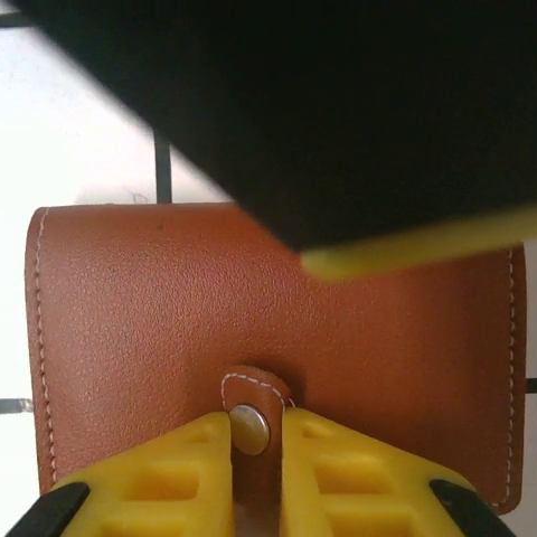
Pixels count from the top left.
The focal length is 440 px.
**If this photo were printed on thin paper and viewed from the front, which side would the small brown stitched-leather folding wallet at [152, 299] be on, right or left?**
left

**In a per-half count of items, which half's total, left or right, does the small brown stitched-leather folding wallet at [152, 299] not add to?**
right

